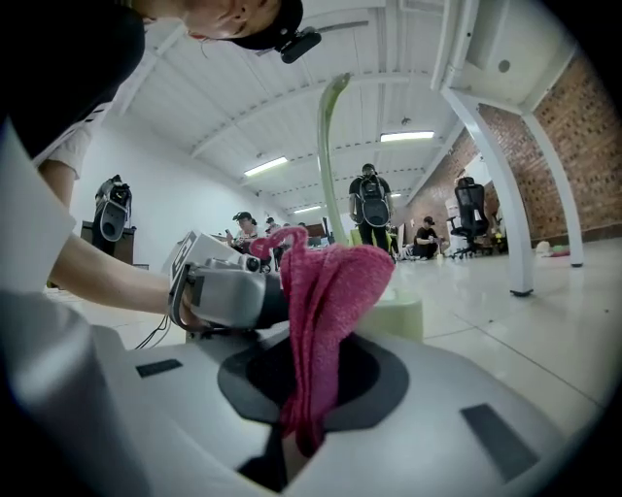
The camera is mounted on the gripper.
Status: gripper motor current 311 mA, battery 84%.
Which of the cloth seen at column 326, row 321 and the surface at column 308, row 141 is at the greater distance from the camera? the surface at column 308, row 141
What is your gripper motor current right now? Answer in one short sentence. The gripper motor current is 311 mA.
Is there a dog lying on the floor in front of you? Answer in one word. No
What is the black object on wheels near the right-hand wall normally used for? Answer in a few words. Sitting on at a desk
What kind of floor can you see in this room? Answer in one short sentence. The floor is covered in shiny, pale tiles.
What is the Euclidean distance between the cloth seen at column 326, row 321 and the surface at column 353, row 138? Answer in m. Round it. 3.9 meters
